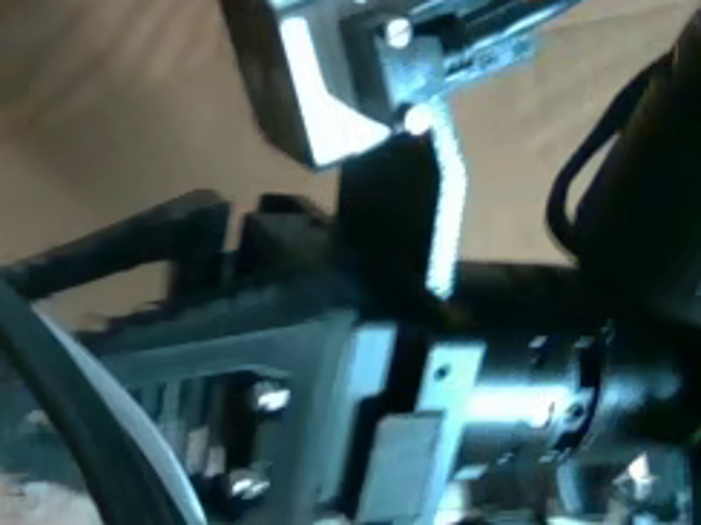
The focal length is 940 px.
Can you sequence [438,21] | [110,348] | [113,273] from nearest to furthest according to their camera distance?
1. [110,348]
2. [438,21]
3. [113,273]

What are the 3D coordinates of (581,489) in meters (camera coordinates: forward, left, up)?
(0.255, -0.060, -0.060)

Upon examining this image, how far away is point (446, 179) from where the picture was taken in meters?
0.21

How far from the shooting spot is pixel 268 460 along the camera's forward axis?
0.19 metres

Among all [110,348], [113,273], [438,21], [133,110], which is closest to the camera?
[110,348]

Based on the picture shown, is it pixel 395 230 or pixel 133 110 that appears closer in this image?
pixel 395 230

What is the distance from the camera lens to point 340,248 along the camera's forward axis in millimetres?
226

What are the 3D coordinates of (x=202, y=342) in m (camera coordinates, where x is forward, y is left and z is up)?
(0.178, 0.029, -0.016)

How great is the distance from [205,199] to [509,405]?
0.10m

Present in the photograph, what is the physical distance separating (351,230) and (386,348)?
56 millimetres

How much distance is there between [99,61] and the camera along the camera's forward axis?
0.49 metres

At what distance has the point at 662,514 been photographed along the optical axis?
256mm

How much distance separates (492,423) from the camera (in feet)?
0.76

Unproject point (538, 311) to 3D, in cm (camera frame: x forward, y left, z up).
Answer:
(24.0, -4.5, -1.2)

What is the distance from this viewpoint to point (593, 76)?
0.86m

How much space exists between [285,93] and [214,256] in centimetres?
6.2

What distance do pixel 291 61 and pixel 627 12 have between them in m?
0.70

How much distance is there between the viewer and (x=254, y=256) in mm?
236

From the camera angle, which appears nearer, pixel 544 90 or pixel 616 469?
pixel 616 469

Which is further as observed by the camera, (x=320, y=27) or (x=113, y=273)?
(x=113, y=273)

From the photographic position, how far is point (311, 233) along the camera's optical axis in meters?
0.23

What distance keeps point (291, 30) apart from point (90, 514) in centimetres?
31.8

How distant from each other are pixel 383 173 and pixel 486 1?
0.04 metres
